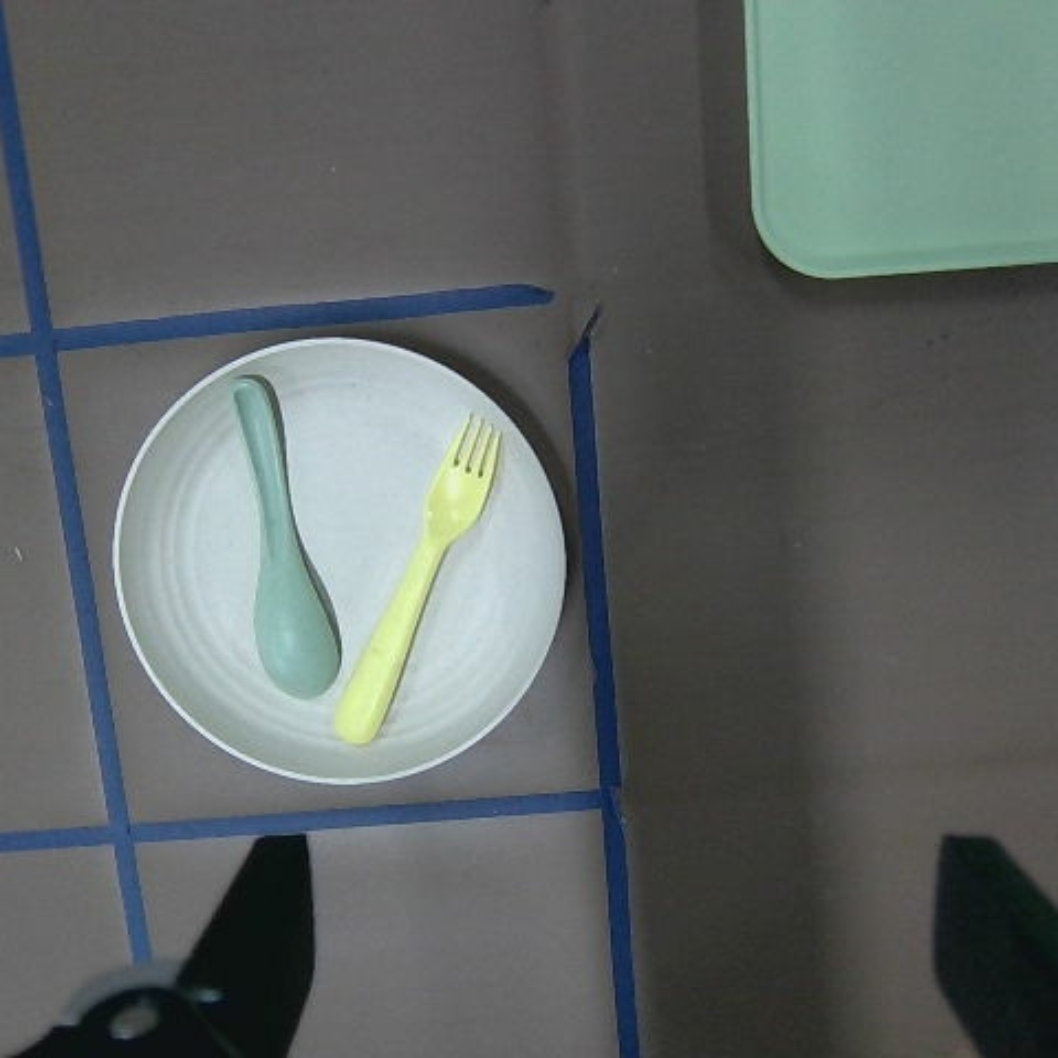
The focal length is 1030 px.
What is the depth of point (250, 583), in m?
0.49
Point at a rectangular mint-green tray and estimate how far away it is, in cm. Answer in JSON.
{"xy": [975, 133], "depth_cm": 44.3}
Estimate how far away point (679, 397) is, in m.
0.47
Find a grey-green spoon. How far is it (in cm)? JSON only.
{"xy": [283, 576], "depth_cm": 47.3}
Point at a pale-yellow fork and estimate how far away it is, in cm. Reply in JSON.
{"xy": [419, 580], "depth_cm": 47.1}
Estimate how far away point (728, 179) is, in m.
0.45
